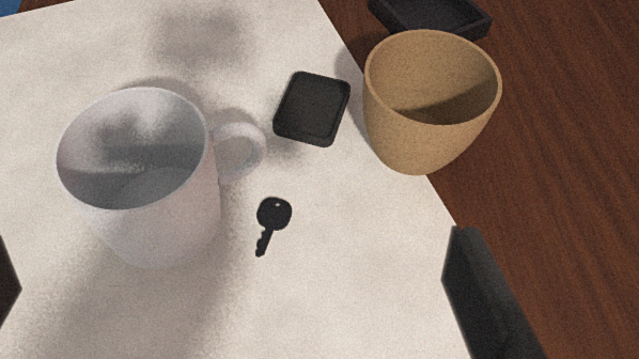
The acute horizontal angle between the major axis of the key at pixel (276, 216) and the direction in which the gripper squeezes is 69 degrees.
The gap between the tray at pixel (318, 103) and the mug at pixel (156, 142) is 0.047 metres.
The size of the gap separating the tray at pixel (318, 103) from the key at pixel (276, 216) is 0.057 metres.
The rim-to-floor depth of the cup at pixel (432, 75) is 0.074 metres.
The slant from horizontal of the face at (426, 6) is 0 degrees.
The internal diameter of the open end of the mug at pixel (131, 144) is 0.088 metres.
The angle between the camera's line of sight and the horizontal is 58 degrees.
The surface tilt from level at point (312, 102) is 0 degrees.
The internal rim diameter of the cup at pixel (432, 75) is 0.086 metres.
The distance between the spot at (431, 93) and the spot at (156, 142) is 0.219 metres.
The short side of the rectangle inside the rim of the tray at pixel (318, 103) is 0.048 metres.
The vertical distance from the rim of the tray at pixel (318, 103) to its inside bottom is 0.008 metres.
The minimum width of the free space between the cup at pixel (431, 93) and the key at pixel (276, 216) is 0.077 metres.
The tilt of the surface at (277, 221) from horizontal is 1 degree.
